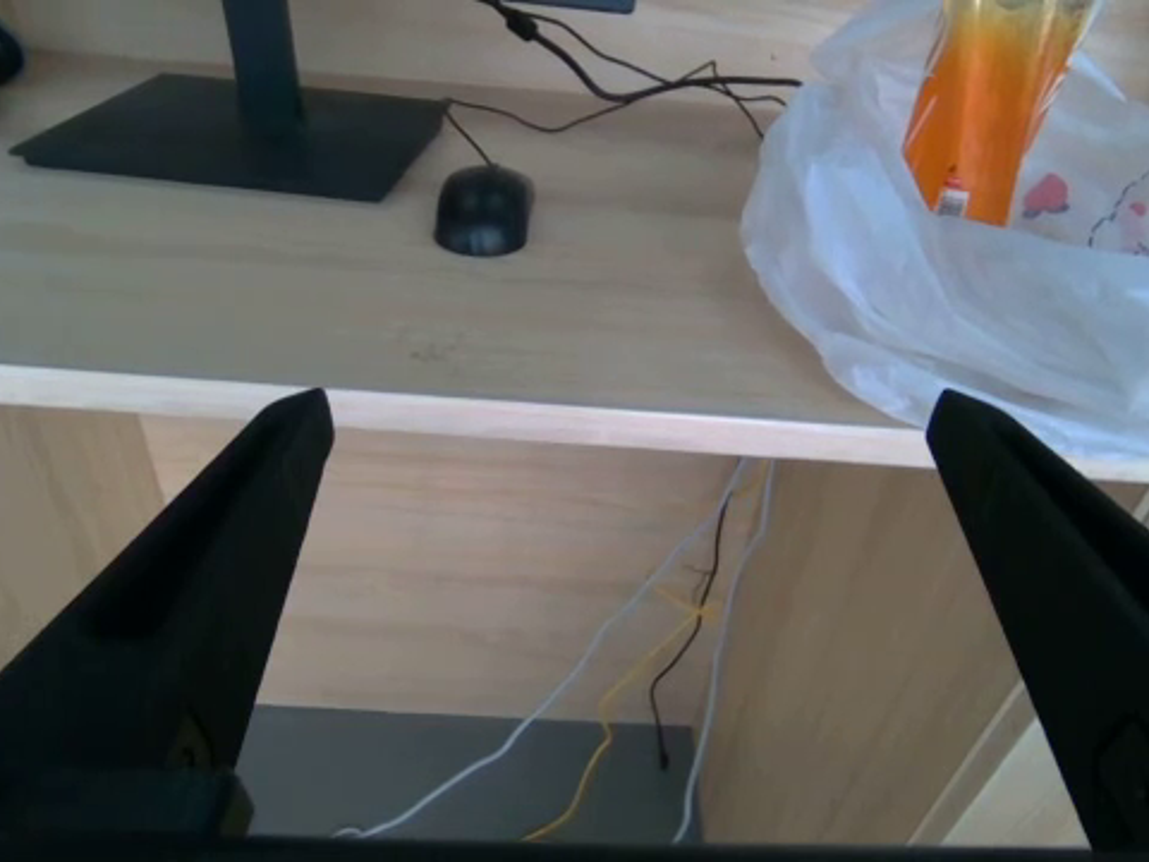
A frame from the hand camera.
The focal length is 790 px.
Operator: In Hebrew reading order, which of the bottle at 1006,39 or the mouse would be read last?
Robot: The mouse
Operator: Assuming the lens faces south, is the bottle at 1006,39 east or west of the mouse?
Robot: West
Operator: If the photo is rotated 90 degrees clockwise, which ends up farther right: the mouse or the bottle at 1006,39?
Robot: The bottle
